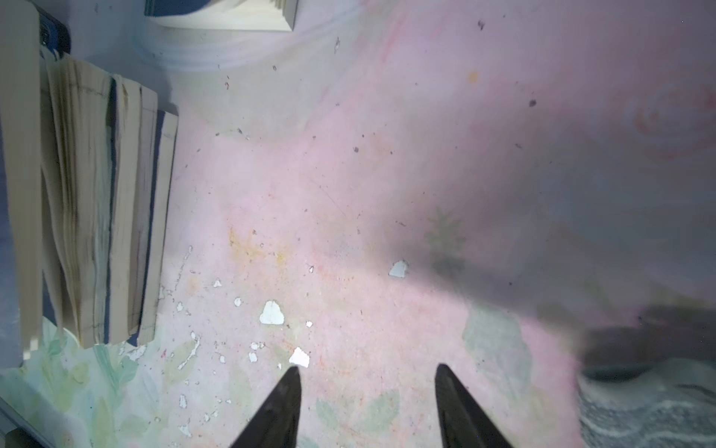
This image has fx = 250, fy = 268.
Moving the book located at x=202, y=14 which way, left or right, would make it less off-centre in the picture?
right
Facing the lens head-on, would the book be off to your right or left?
right
